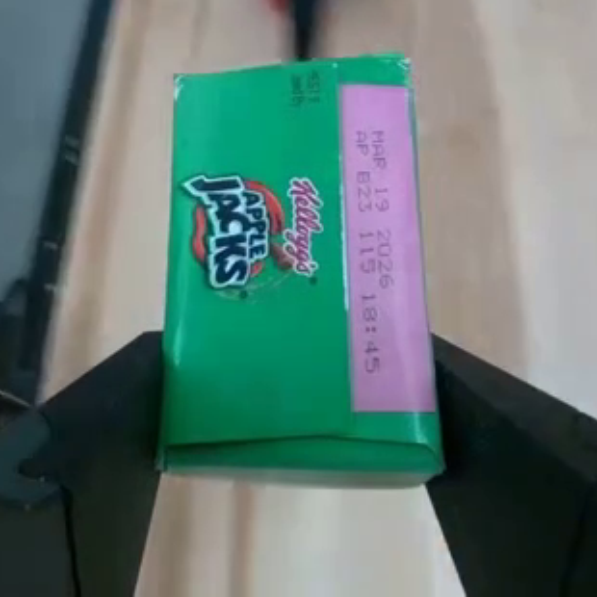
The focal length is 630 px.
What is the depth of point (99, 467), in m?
0.072
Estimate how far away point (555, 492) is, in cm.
6.5
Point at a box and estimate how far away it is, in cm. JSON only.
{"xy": [299, 357], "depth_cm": 9.3}
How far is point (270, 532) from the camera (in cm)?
27.5
